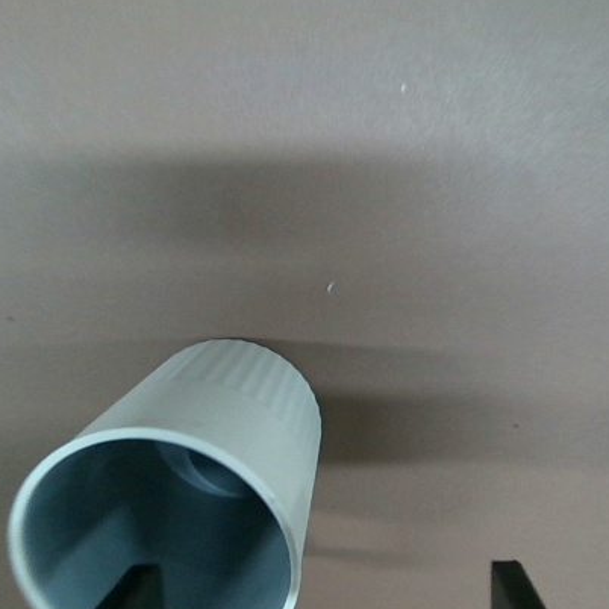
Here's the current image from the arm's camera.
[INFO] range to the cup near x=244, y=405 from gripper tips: 5.7 cm
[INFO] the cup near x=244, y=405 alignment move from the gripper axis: left: 2.7 cm, up: 4.3 cm
